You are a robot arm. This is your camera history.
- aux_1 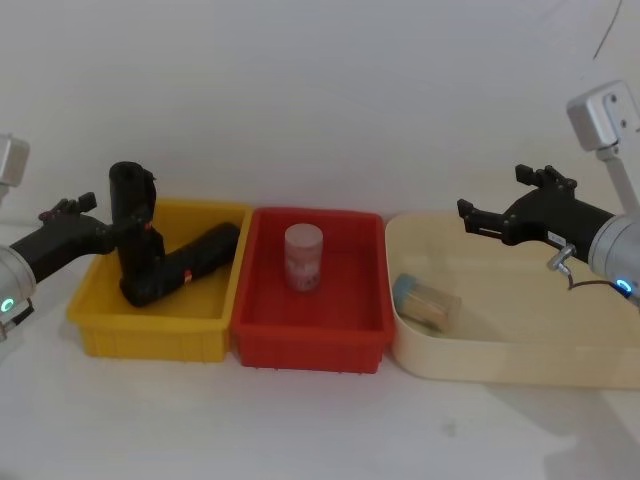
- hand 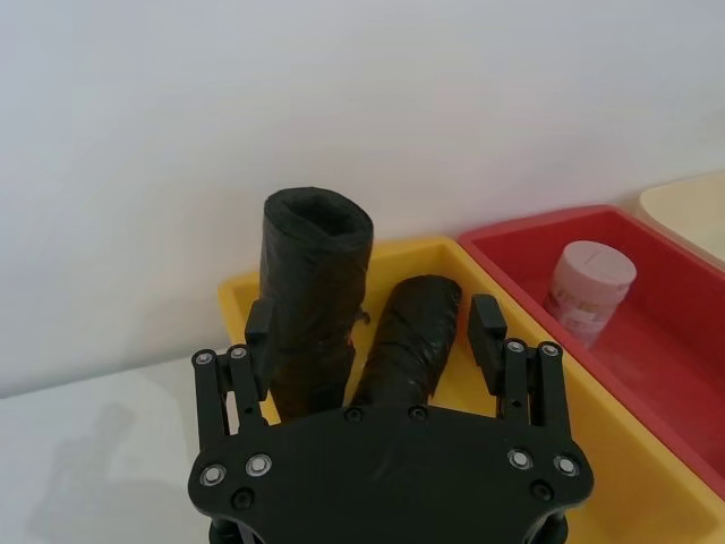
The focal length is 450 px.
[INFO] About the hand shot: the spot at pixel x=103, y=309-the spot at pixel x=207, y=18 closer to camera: The spot at pixel x=207, y=18.
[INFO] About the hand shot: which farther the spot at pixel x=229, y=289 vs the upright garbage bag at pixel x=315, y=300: The spot at pixel x=229, y=289.
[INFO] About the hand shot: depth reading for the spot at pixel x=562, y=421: 13.5 centimetres.
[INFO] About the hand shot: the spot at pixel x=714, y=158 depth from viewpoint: 48.2 centimetres.
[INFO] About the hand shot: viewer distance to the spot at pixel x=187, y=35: 20.1 centimetres.
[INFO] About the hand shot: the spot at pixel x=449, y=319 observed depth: 31.3 centimetres.
